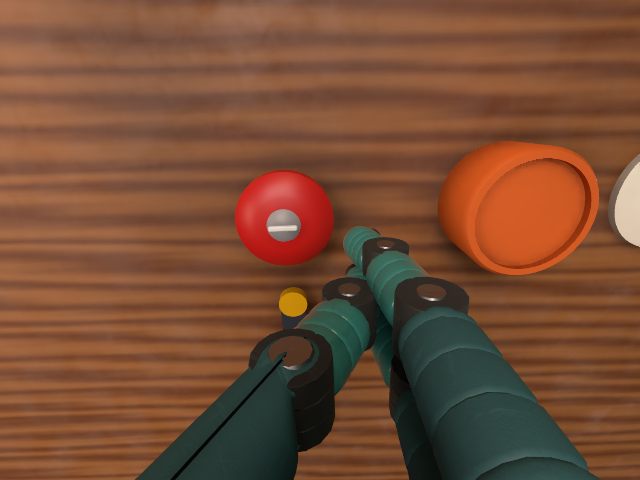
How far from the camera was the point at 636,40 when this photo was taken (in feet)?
0.825

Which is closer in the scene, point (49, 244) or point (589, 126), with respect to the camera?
point (589, 126)

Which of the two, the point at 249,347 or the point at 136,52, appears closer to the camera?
the point at 136,52

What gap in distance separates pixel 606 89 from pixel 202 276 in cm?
40.8

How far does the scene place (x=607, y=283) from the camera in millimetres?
336

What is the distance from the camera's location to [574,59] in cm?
25.5

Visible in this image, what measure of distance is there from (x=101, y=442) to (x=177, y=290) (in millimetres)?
265

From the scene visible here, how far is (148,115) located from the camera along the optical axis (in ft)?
0.859

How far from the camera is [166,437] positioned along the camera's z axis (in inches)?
15.90

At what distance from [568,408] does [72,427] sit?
643 millimetres

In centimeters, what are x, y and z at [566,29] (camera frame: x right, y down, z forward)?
(19.8, -16.9, 24.7)

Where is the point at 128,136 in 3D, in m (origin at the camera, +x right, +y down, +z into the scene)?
(-0.166, -0.090, 0.268)

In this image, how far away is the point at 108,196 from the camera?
0.286 meters

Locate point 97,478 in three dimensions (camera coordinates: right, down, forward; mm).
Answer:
(-310, 333, 430)

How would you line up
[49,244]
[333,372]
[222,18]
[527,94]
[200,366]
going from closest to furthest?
[333,372], [222,18], [527,94], [49,244], [200,366]

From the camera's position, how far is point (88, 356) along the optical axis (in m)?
0.352

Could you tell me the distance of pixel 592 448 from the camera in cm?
43.6

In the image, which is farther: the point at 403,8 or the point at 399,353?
the point at 403,8

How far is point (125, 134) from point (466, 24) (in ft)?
0.973

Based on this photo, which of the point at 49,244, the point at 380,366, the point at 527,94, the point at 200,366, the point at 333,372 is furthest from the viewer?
the point at 200,366

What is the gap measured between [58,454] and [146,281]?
0.309 m

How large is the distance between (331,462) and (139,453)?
0.854 ft

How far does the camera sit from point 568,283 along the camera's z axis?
0.335 metres
